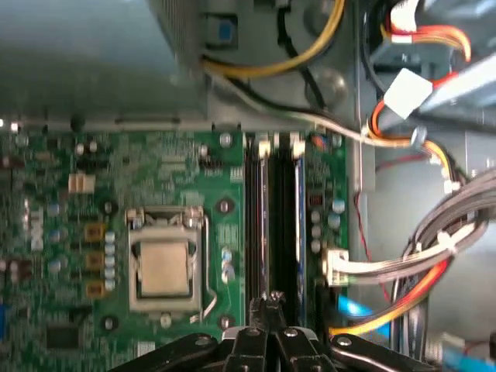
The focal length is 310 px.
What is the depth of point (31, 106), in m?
0.172
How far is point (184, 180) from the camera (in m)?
0.200
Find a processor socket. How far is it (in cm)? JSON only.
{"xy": [164, 260], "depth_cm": 19.4}
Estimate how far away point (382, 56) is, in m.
0.197
